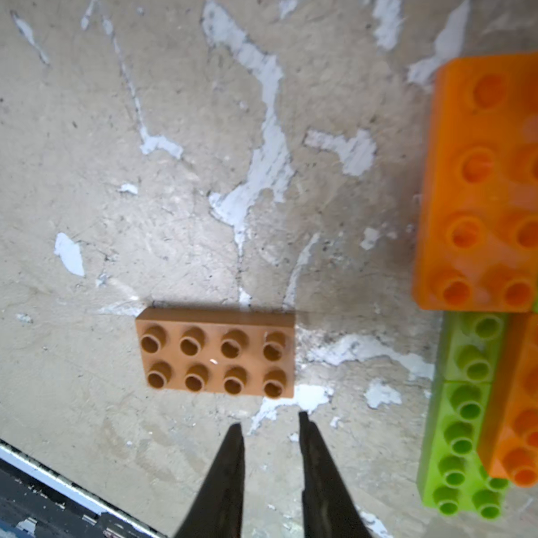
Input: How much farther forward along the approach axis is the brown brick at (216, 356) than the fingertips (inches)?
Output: ~1.2 inches.
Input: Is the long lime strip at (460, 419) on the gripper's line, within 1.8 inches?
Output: No.
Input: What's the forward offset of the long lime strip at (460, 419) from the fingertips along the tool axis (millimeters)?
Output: ~15 millimeters.
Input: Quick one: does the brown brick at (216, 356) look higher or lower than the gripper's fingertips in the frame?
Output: Higher.
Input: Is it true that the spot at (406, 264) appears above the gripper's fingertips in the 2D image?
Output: Yes.
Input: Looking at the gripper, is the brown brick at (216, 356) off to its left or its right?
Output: Left.
